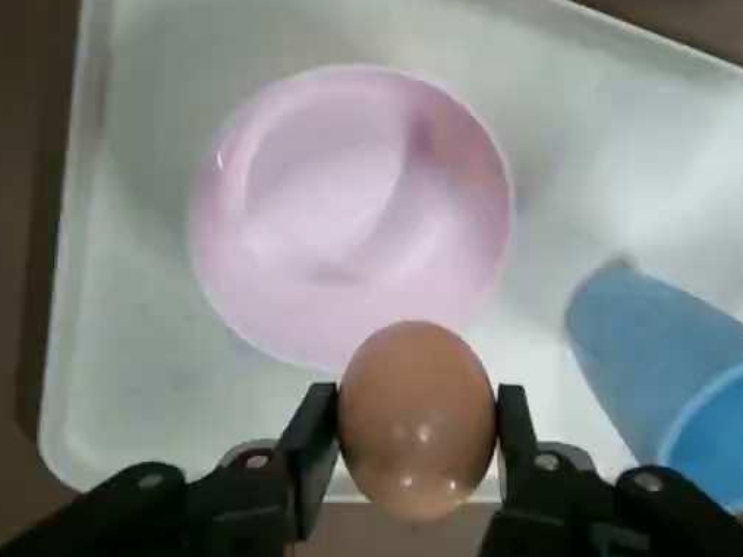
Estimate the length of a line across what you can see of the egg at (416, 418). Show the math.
Real size ≈ 4.8 cm
Edge pixels: (416, 321), (416, 522)
Size in pixels = 522 − 321 = 201 px
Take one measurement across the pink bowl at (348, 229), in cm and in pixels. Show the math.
Real size ≈ 11.7 cm
Edge pixels: (195, 270), (499, 154)
Size in pixels = √((499 − 195)² + (270 − 154)²) = 325 px
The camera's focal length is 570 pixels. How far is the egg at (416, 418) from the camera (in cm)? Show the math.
Distance = focal length × real size ÷ size in pixels = 570 × 4.8 ÷ 201 = 13.6 cm
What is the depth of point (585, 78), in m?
0.263
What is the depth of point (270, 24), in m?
0.214
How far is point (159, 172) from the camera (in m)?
0.222
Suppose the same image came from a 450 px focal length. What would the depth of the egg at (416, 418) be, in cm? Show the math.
Distance = focal length × real size ÷ size in pixels = 450 × 4.8 ÷ 201 = 10.7 cm
